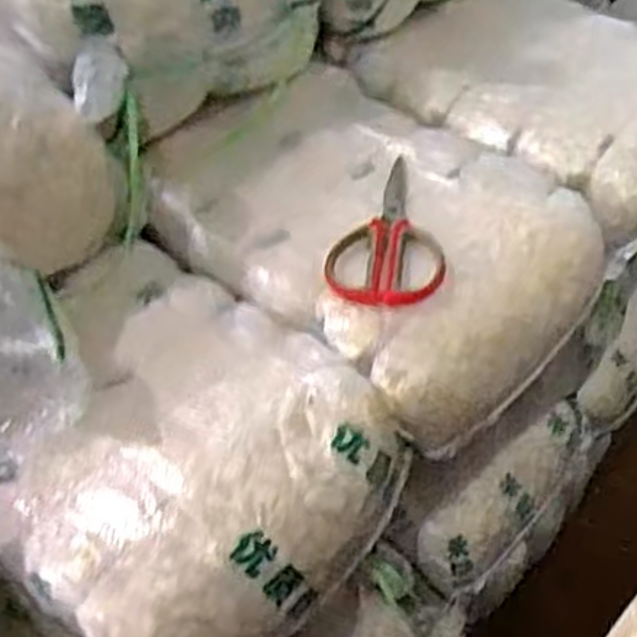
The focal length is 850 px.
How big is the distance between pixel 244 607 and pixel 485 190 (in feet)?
1.350

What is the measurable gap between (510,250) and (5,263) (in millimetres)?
384

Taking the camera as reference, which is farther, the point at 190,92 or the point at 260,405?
the point at 190,92

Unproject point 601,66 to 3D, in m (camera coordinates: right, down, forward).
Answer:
(0.298, -0.264, 0.892)

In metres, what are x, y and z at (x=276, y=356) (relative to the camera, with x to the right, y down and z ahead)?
(-0.031, 0.031, 0.680)

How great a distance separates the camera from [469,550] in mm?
945

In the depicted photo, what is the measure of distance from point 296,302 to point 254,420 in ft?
0.372

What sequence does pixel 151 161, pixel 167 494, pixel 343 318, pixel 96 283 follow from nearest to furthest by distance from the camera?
pixel 167 494
pixel 343 318
pixel 96 283
pixel 151 161

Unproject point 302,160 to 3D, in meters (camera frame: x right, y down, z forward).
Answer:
(-0.012, -0.146, 0.821)

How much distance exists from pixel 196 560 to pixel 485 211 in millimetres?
378

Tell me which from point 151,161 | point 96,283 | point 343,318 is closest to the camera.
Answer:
point 343,318

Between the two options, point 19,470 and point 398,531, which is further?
point 398,531

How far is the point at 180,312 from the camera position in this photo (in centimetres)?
74.4

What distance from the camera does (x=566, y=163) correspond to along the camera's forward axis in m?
0.794

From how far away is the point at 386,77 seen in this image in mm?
908

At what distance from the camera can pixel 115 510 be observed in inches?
24.54

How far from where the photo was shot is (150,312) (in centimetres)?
76.1

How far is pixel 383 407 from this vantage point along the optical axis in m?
0.656

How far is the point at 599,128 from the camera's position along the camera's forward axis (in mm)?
821

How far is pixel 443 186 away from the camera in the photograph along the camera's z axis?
77.3 cm

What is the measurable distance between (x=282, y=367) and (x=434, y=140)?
28.9 centimetres

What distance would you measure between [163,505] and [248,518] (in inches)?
2.40

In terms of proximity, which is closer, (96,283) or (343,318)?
(343,318)
